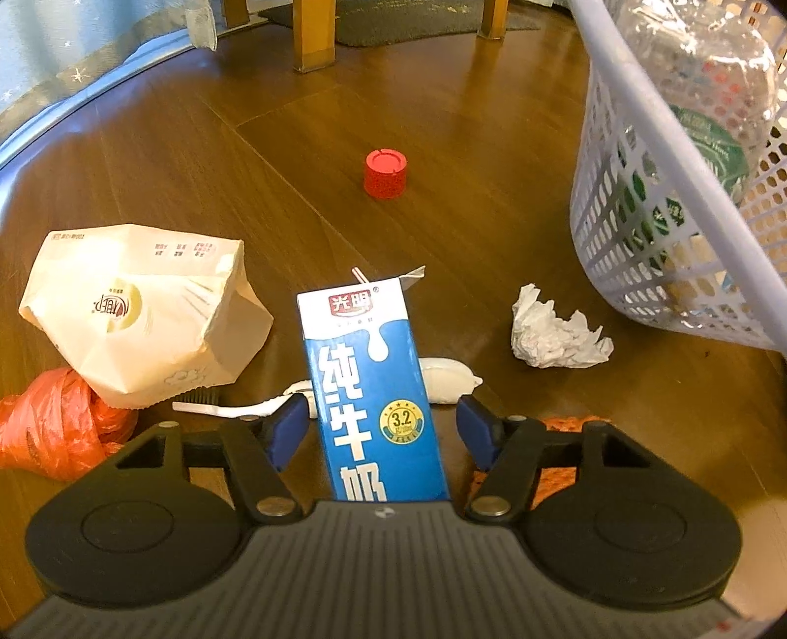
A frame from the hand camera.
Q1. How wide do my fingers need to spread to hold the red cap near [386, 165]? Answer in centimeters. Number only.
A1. 3.1

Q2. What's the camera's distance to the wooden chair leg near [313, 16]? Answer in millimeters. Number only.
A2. 326

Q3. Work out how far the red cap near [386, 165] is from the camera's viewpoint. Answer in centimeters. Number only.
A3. 26.1

